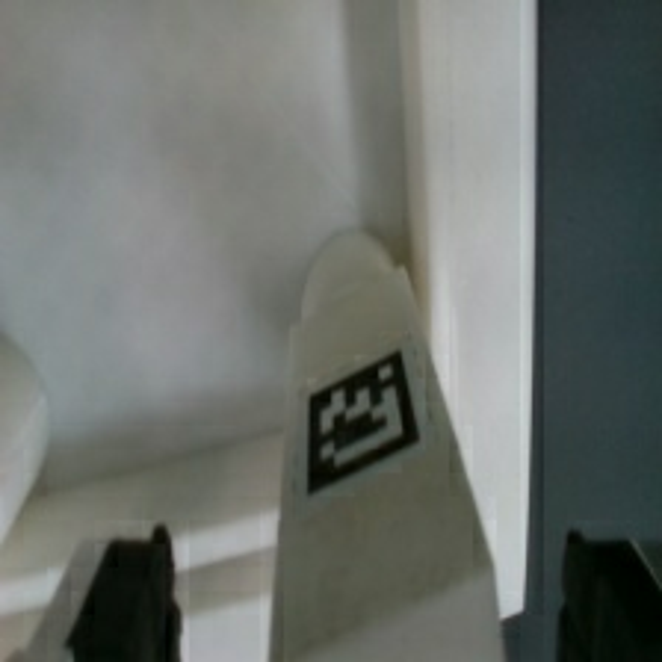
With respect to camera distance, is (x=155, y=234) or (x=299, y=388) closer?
(x=299, y=388)

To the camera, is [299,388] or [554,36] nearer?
[299,388]

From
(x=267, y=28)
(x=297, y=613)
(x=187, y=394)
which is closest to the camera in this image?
(x=297, y=613)

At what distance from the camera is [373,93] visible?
0.14 m

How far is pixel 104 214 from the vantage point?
0.14 m

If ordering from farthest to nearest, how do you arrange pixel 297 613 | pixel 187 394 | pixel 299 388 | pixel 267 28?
pixel 187 394, pixel 267 28, pixel 299 388, pixel 297 613

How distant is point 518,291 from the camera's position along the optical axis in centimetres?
12.7

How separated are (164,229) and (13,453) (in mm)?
58

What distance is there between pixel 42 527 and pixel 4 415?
0.02 metres

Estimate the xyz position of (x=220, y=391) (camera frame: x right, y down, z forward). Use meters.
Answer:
(-0.039, 0.012, 0.157)

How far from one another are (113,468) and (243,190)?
0.07 metres

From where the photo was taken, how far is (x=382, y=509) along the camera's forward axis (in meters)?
0.08

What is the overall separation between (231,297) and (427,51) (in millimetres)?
74

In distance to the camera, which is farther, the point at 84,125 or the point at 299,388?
the point at 84,125

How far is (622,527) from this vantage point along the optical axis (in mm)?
183

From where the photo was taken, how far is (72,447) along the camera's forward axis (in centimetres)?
15.8

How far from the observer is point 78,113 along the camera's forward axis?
135 millimetres

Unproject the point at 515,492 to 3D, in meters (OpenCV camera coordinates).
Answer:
(0.054, 0.028, 0.142)

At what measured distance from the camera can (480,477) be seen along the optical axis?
0.458 feet

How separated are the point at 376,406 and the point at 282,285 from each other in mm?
66

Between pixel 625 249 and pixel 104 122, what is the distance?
0.17m

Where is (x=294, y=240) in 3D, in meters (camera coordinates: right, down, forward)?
(-0.013, -0.015, 0.148)

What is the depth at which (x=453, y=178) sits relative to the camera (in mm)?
119
